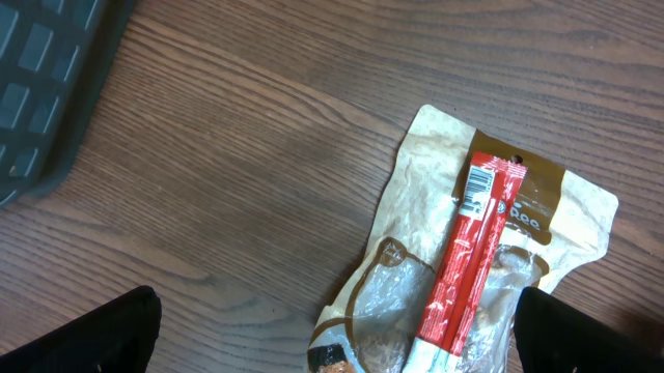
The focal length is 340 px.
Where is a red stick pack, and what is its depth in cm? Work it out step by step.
Location: (496, 175)
Endpoints: (435, 344), (501, 158)
Apparent size = √((501 − 435)² + (344 − 158)²) = 197 px
Real size ≈ 12.5 cm
Depth = focal length × real size ÷ apparent size = 340 × 12.5 ÷ 197 = 21.6 cm
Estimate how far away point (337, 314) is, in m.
0.240
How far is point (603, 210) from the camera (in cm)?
23.8
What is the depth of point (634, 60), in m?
0.246
